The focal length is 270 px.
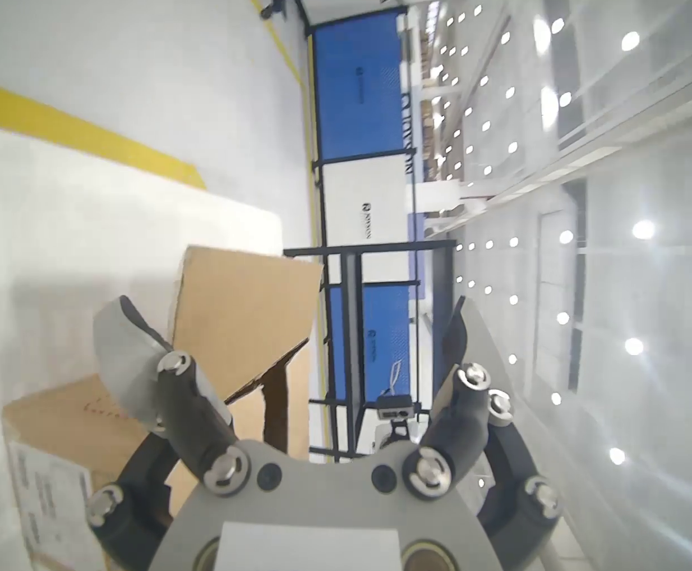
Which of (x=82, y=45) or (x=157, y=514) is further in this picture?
(x=82, y=45)

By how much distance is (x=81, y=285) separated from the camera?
23.1 cm

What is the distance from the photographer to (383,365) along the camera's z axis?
3207mm

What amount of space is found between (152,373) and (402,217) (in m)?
3.002

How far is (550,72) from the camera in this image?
3.745 m

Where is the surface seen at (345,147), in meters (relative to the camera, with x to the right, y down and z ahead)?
(-0.002, -1.517, 2.941)

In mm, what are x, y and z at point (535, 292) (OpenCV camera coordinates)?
(3450, 127, 5002)

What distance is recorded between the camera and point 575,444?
14.097 feet

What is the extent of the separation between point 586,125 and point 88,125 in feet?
16.439

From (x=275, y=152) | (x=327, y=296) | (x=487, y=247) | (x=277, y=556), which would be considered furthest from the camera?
(x=487, y=247)

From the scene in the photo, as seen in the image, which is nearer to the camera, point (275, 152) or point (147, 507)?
point (147, 507)

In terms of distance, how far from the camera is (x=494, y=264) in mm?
6041

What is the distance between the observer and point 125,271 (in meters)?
0.279

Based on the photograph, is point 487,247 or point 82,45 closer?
point 82,45

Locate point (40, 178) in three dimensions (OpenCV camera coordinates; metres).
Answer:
(-0.262, -0.093, 0.196)

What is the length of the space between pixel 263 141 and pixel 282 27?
129.8 cm

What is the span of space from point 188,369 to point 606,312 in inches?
213.92

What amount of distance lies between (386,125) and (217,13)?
1857 mm

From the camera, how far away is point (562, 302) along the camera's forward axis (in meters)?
4.515

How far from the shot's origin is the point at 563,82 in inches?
140.85

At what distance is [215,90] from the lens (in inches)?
54.51

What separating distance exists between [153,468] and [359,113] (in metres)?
3.382

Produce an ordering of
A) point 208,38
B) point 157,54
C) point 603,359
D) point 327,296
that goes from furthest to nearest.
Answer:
point 603,359
point 327,296
point 208,38
point 157,54
